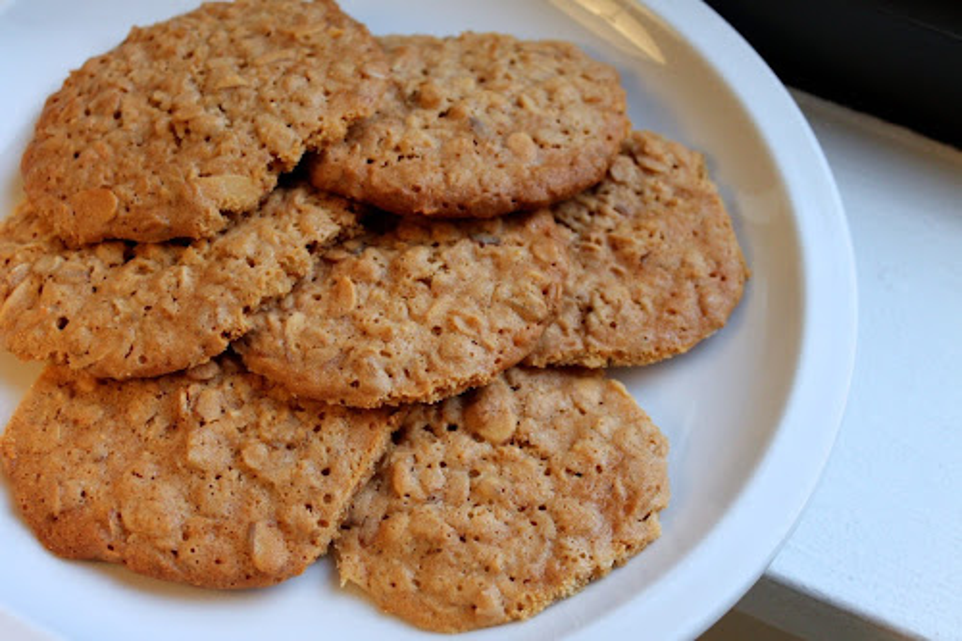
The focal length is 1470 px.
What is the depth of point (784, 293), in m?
0.378
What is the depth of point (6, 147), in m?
0.392
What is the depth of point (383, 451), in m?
0.345
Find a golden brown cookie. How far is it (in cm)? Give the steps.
Location: (505, 499)
Endpoints: (343, 580), (655, 430)
Apparent size = sqrt((655 - 343)**2 + (580 - 430)**2) = 346 px
Real size ~ 8.0 cm
Distance from the camera = focal length * real size / apparent size = 1470 * 8.0 / 346 = 34.0 cm
